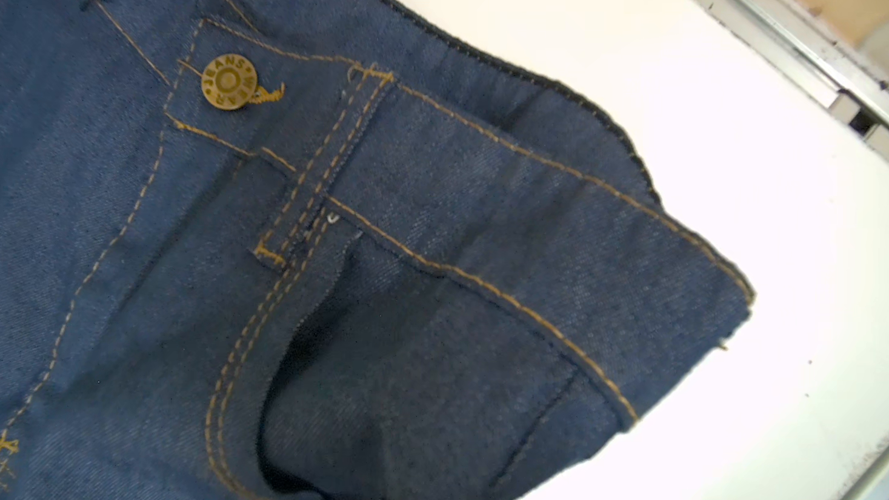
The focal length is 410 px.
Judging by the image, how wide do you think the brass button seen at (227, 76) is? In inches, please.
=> 0.8 in.
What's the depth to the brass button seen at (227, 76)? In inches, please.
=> 5.4 in.
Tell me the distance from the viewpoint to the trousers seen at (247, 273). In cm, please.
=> 12.2 cm.
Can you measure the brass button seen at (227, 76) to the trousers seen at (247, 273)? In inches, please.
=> 2.6 in.
